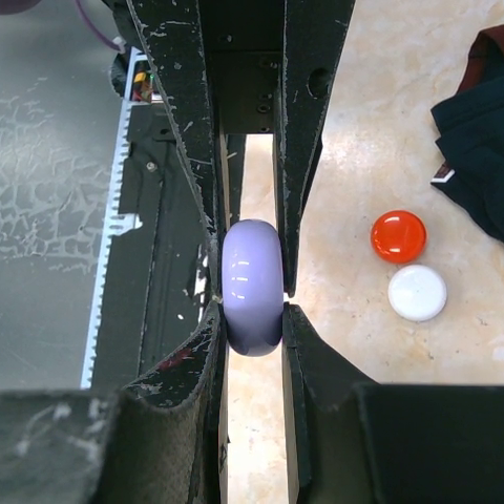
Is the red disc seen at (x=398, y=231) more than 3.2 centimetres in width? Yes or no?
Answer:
yes
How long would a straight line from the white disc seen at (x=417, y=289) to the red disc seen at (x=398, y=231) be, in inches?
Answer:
Somewhere around 2.1 inches.
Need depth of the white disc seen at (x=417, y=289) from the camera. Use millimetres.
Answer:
The depth is 354 millimetres.
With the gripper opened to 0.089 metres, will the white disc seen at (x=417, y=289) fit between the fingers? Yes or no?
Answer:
yes
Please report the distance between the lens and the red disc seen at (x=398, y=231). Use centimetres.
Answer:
36.7 centimetres, roughly.
